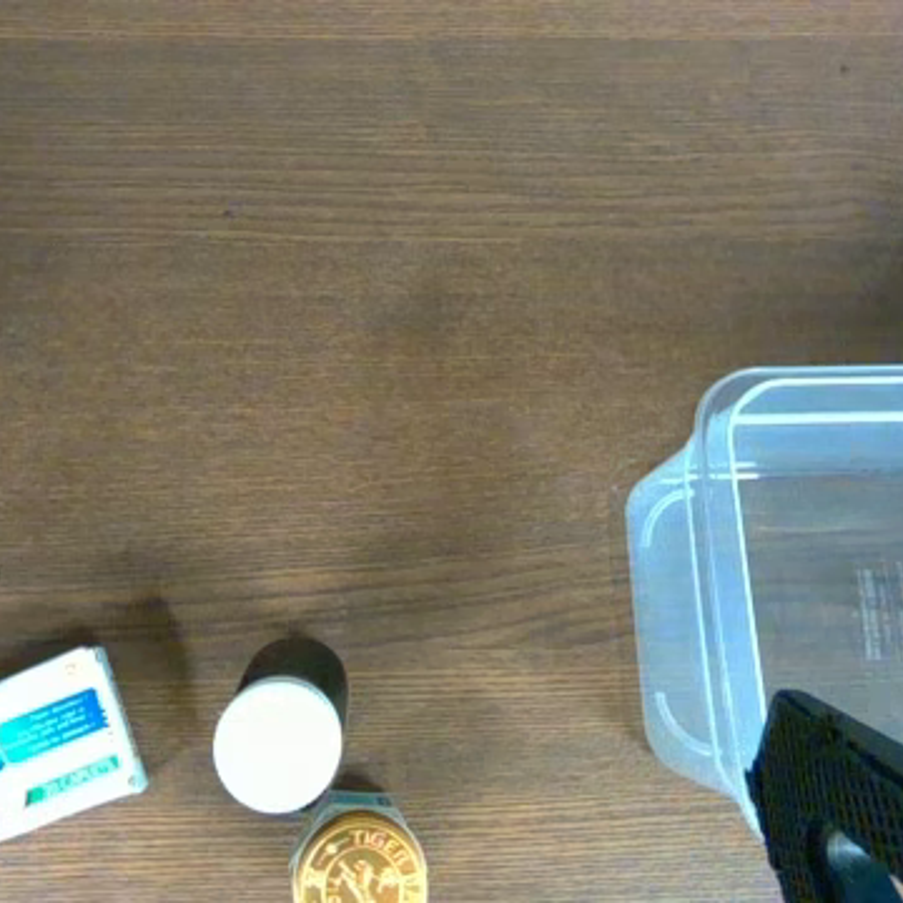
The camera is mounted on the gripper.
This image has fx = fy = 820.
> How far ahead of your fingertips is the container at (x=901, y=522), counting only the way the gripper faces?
The remaining forward travel before the fingers are even with the container at (x=901, y=522) is 20.9 cm.
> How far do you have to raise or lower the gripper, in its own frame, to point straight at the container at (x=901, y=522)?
In the end effector's frame, the vertical correction needed to align with the container at (x=901, y=522) is 9.6 cm down.
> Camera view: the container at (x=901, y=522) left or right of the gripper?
The container at (x=901, y=522) is positioned to the gripper's right.
